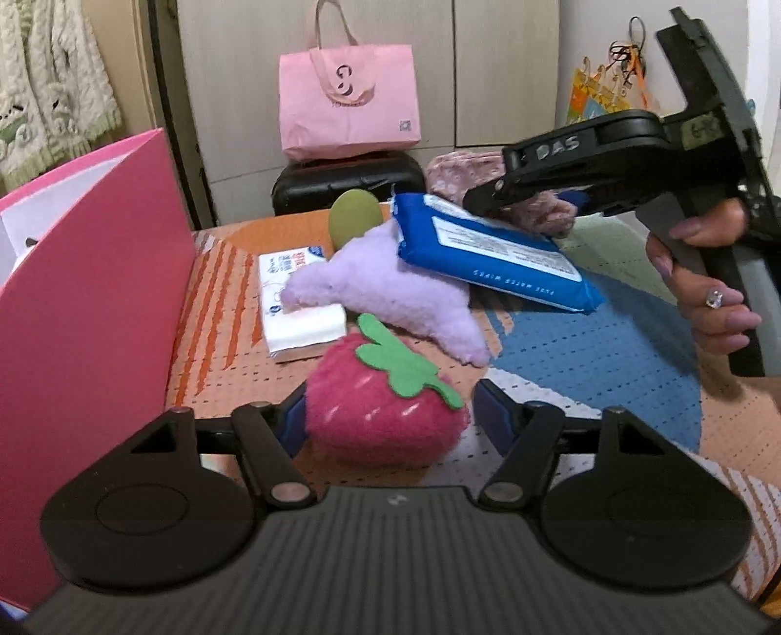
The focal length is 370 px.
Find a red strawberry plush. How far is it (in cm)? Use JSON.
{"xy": [359, 422], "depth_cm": 12.1}
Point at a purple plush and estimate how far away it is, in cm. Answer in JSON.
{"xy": [367, 279], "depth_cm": 17.6}
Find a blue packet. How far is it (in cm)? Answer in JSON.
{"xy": [448, 241], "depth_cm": 17.8}
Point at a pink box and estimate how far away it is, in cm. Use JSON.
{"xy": [91, 305], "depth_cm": 10.5}
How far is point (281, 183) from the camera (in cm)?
76.6
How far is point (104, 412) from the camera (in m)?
0.099
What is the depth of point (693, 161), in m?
0.118
